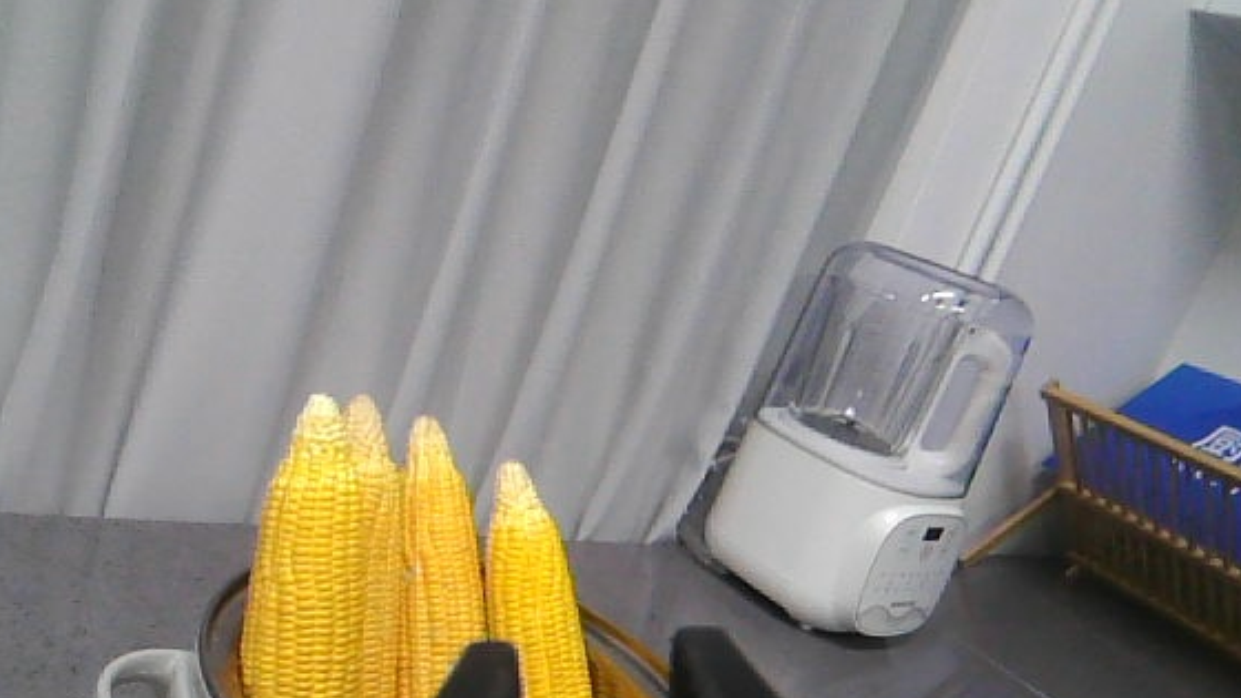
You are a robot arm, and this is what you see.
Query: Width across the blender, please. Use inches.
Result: 8.5
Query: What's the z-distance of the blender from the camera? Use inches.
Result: 40.4
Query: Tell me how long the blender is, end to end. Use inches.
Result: 14.4
